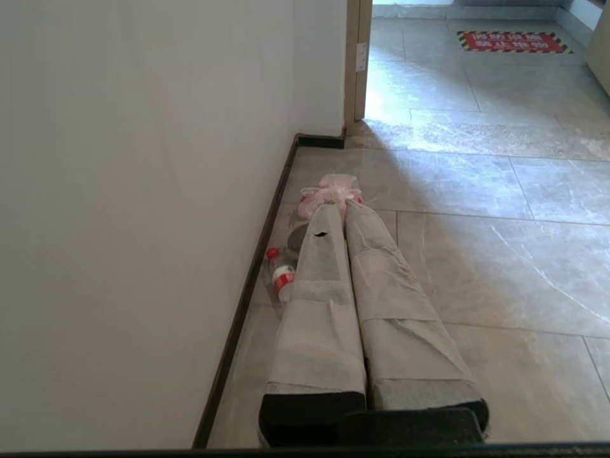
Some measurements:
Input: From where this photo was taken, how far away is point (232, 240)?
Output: 87 centimetres
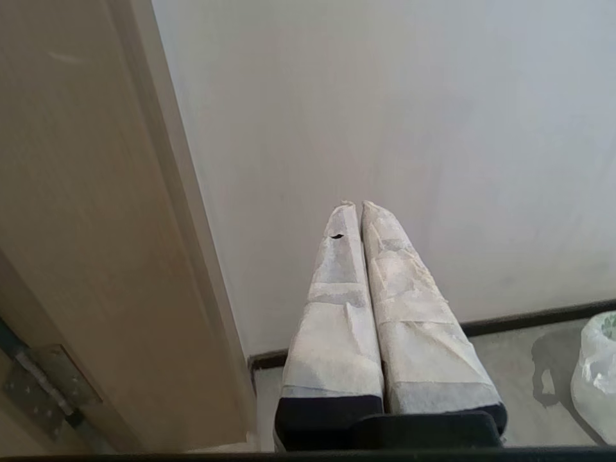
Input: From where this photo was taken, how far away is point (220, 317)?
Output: 56 centimetres
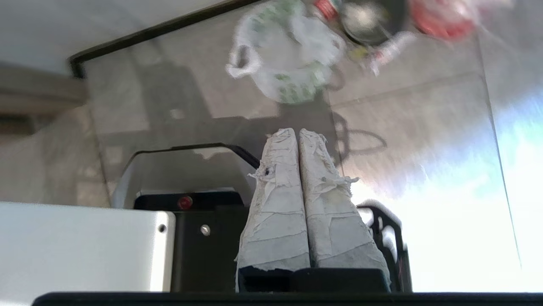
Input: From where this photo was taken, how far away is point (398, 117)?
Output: 76 centimetres
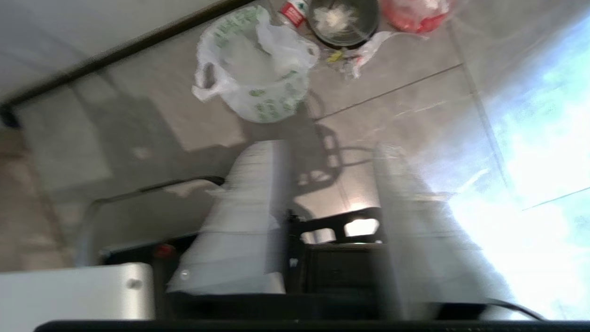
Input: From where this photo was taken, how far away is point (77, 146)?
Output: 87 centimetres
